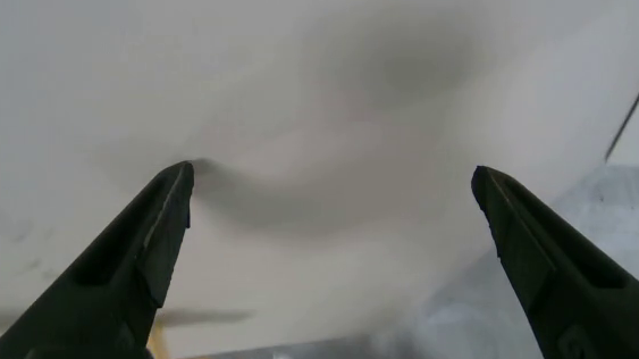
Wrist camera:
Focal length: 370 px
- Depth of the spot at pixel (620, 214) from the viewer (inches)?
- I'd say 22.3 in.
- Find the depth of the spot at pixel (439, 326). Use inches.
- Somewhere near 25.4 in.
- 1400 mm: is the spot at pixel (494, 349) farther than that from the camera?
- no
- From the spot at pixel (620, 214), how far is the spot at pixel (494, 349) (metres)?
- My estimate is 0.284 m.
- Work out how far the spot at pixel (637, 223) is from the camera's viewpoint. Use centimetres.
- Looks like 55.6 cm.
